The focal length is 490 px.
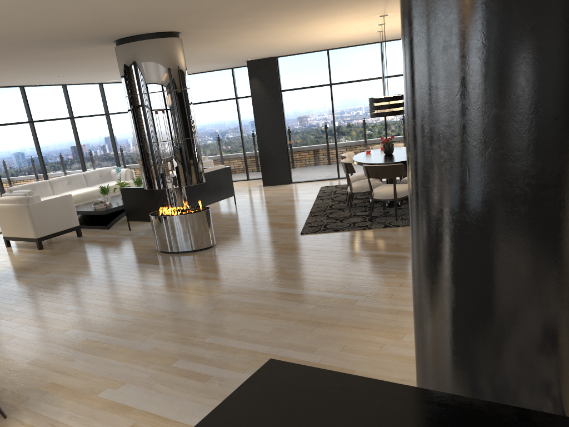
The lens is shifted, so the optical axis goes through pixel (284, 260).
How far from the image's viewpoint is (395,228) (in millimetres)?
6581

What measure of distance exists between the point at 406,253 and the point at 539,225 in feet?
12.0

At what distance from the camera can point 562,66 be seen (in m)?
1.74

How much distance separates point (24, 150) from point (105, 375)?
820cm

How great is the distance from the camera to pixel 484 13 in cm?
168

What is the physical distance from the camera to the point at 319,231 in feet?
22.5

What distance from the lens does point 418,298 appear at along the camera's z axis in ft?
7.18

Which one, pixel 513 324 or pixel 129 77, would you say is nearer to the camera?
pixel 513 324

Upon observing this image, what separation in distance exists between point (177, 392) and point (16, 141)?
28.8ft

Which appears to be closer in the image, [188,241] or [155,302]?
[155,302]

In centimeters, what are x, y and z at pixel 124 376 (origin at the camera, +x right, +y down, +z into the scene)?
(-117, 85, 360)

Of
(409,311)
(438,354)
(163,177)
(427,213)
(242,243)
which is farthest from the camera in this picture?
(242,243)

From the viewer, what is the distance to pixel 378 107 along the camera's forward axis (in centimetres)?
686

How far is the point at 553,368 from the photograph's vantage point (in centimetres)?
211

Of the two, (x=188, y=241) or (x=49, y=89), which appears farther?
(x=49, y=89)

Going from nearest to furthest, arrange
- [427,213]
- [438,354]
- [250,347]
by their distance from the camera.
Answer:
[427,213] → [438,354] → [250,347]

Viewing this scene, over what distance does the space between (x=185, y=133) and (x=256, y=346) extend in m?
3.47

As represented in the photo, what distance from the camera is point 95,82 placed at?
11.2 meters

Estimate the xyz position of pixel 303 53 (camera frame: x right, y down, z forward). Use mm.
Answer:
(394, -4386, 10377)

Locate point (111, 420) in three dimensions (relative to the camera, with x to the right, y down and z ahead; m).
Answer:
(-1.09, 1.00, 3.08)

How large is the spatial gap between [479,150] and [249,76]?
964 centimetres

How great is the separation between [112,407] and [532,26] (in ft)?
10.1

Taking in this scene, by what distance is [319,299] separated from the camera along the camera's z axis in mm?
4548
